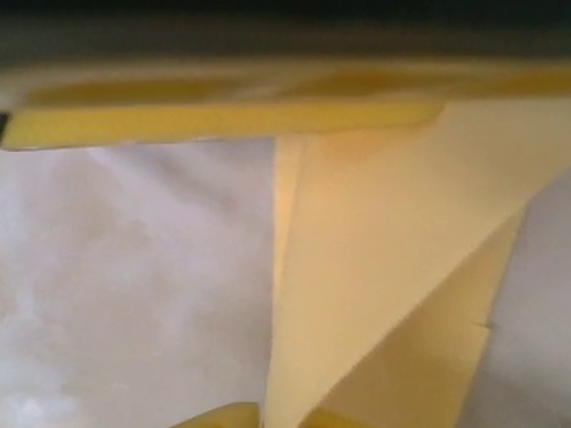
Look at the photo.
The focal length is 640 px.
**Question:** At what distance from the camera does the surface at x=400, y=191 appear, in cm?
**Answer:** approx. 9.1 cm

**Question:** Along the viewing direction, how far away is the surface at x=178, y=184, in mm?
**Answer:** approx. 133 mm

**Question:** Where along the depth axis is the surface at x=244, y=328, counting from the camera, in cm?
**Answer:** approx. 12.0 cm

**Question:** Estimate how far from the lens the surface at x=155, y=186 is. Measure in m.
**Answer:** approx. 0.134 m

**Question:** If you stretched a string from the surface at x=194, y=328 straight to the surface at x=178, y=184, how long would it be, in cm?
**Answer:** approx. 3.1 cm

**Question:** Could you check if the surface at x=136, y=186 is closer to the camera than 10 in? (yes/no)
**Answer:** yes

